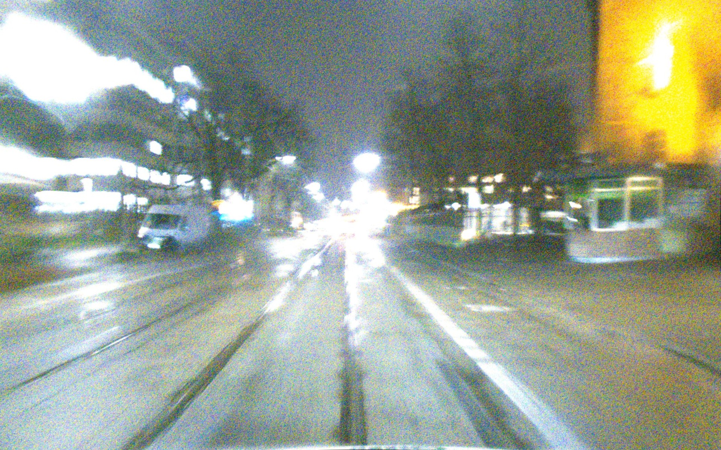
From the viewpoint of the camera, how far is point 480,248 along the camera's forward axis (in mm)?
34674

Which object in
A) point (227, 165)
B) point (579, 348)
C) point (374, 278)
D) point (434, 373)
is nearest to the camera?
point (434, 373)

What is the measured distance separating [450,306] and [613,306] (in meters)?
3.09

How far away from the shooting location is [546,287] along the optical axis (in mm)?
14896

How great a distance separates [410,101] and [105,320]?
47375mm

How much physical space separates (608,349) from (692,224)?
15.4m

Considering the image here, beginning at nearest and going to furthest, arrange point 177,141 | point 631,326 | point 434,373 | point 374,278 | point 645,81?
point 434,373
point 631,326
point 374,278
point 645,81
point 177,141

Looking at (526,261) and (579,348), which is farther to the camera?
(526,261)

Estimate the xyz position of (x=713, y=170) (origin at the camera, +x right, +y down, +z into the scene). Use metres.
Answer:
(11.49, -1.61, 20.07)

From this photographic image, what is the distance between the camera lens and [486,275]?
62.4 feet

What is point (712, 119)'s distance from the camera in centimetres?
2037

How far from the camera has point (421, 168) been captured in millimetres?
56202

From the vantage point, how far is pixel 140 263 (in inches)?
968

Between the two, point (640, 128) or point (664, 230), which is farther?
point (640, 128)

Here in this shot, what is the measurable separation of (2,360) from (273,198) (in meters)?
68.9

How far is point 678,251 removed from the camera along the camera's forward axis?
67.7ft

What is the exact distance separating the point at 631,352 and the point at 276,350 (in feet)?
14.3

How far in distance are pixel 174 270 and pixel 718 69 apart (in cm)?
1934

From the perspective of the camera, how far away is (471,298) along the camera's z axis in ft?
42.3

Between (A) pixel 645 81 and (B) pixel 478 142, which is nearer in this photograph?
(A) pixel 645 81

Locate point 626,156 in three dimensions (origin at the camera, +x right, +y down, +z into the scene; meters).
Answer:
(10.34, -2.48, 24.15)

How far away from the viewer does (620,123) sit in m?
24.4

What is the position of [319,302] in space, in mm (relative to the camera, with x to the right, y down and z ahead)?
(-912, 1511, 11790)
